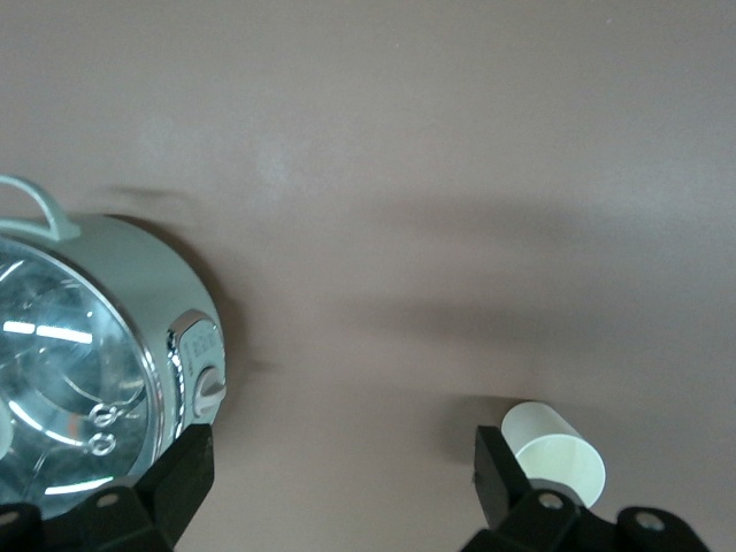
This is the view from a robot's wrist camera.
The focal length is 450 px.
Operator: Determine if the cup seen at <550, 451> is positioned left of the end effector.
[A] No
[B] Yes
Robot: A
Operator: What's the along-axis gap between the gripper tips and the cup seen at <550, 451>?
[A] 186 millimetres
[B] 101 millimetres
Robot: A
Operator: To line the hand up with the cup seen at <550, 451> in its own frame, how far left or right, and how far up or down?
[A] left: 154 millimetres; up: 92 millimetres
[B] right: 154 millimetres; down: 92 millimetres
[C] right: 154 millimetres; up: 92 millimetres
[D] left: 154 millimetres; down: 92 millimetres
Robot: B
